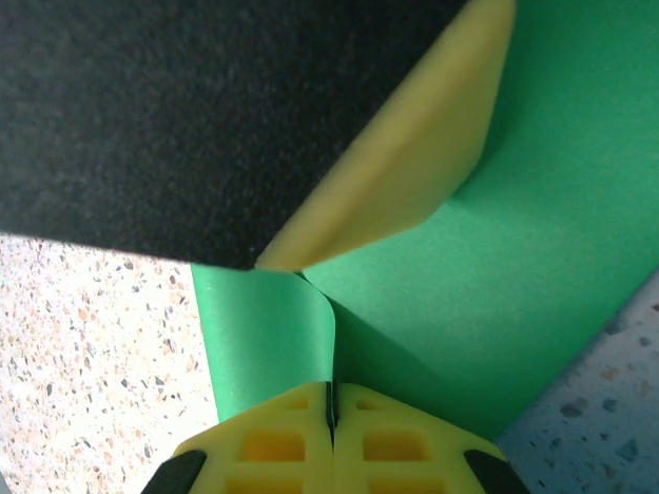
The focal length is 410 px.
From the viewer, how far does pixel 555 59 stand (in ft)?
0.23

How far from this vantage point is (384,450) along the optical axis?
0.230 feet

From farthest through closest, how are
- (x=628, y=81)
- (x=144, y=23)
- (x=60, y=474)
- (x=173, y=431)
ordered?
1. (x=60, y=474)
2. (x=173, y=431)
3. (x=628, y=81)
4. (x=144, y=23)

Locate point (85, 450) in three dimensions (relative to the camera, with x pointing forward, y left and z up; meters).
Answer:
(0.148, 0.089, -0.074)

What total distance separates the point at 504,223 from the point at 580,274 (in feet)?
0.05

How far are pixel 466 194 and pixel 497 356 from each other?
0.03 meters

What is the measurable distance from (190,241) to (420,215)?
0.124 ft

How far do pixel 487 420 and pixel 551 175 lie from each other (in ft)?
0.15

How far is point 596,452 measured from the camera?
71mm

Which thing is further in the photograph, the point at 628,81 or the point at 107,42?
the point at 628,81

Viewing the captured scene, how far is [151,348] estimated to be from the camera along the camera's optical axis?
127 millimetres

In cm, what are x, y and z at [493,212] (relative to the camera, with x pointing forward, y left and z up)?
(7.5, -3.0, 0.6)

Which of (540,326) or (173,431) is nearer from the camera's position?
(540,326)

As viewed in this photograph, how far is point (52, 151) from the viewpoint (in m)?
0.03

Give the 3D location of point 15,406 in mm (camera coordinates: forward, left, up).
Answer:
(173, 134, -68)

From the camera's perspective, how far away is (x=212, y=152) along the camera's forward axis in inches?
1.41

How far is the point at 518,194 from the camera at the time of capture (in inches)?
2.87

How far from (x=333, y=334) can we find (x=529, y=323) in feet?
0.13

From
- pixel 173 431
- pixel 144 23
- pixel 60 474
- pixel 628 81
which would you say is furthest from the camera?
pixel 60 474

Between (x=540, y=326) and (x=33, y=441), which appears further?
(x=33, y=441)

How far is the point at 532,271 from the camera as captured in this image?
72mm

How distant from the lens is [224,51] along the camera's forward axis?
0.03 m

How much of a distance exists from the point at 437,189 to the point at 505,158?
0.02 meters
